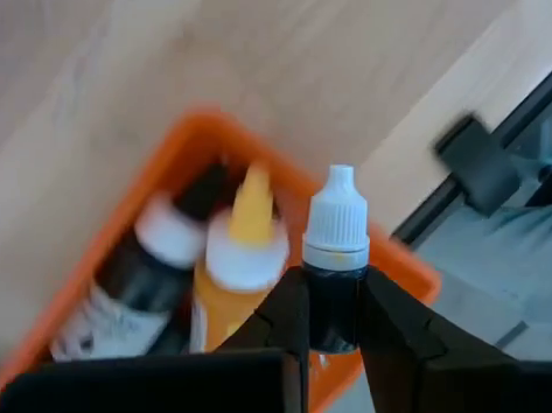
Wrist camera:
Going sideways from the left border of the picture to the orange bottle near x=239, y=270, would the path cross the dark bottle near x=114, y=326's horizontal position?
Yes.

Treated as a south-up map, would the dark bottle near x=114, y=326 lie to the south of the white cap near x=335, y=238?
No.

Counting items across the picture from one side, which side, left or right, should you count from for the orange bottle near x=239, y=270 to be counted before the white cap near x=335, y=238?
Left.

If the wrist camera were aimed at the white cap near x=335, y=238, which way should it pan to aim at the dark bottle near x=114, y=326, left or right?
Left.

If the camera may only move in a straight line, which of the dark bottle near x=114, y=326 or the white cap near x=335, y=238 is the longer trip to bump?
The dark bottle.

Dragging both straight at the camera, does the white cap near x=335, y=238 reach it after the dark bottle near x=114, y=326?
No.

